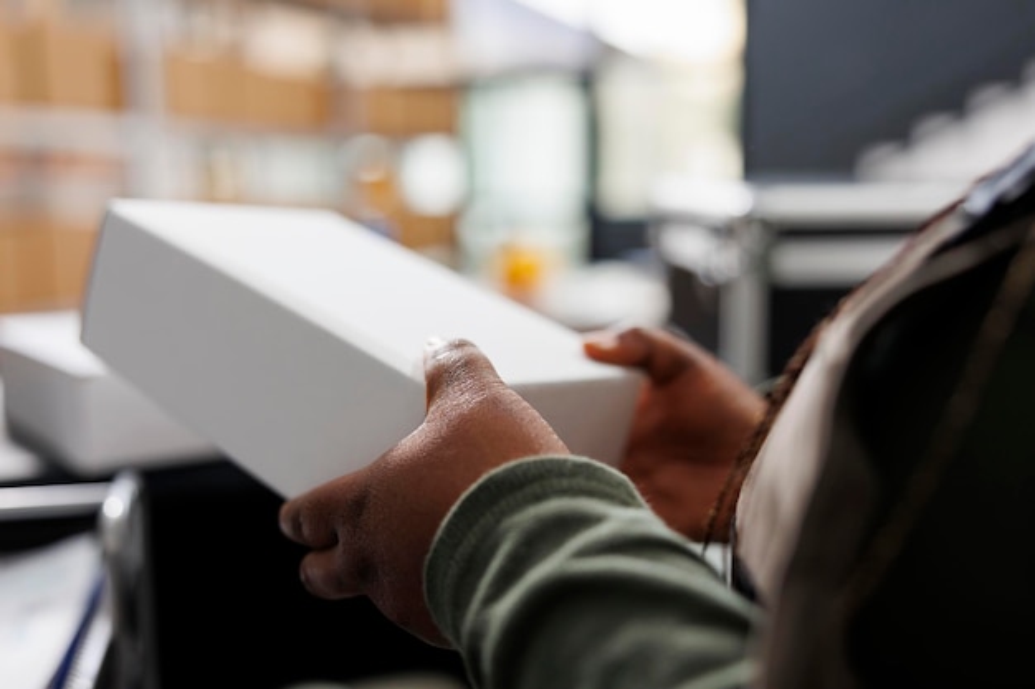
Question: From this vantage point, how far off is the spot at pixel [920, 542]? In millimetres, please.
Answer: 477

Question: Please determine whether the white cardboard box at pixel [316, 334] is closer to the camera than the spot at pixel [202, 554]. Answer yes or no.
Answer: yes

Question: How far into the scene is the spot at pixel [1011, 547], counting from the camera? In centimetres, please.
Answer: 47.4

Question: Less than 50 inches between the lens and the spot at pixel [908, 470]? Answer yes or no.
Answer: yes

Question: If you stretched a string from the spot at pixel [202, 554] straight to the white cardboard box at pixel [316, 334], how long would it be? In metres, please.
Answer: 0.284

